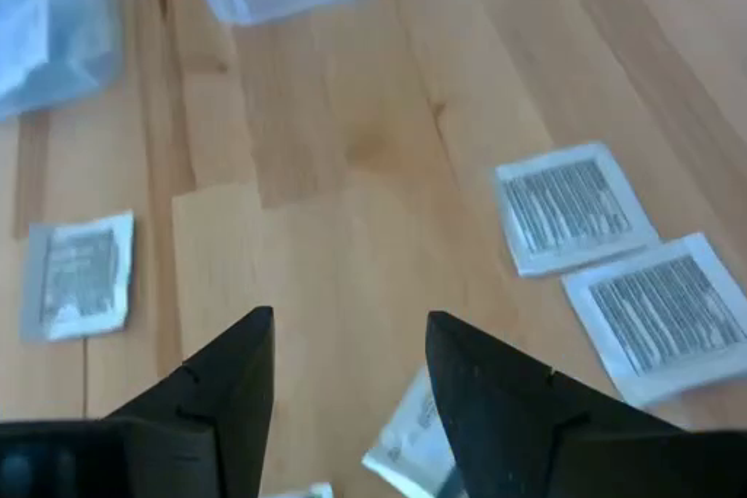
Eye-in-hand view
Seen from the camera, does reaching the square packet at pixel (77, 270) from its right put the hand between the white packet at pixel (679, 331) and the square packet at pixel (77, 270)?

yes

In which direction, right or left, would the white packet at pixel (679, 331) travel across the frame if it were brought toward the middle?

left

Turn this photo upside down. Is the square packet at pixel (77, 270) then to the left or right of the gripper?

right

